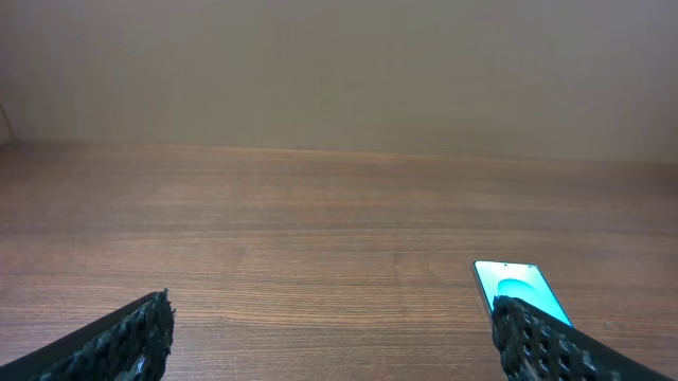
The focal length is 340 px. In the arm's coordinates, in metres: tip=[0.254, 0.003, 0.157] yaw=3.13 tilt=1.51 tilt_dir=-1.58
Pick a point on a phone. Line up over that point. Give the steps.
Phone: at (512, 279)
Spot straight below the gripper: below the picture
Error right in the picture: about 0.185 m
Error up in the picture: about 0.194 m
Picture right, in the arm's axes = (cos(yaw), sin(yaw)) = (cos(3.13), sin(3.13)) = (-1.000, 0.012)
Picture up, in the arm's axes = (-sin(yaw), cos(yaw)) = (-0.012, -1.000)
Move = error right * picture right + error up * picture up = 0.185 * (-1.000, 0.012) + 0.194 * (-0.012, -1.000) = (-0.187, -0.192) m
New position = tip + move = (0.254, 0.003) + (-0.187, -0.192) = (0.067, -0.189) m
Distance to move = sqrt((-0.187)^2 + (-0.192)^2) = 0.268 m
Lined up already (within 0.02 m)? 0.268 >= 0.02, so no
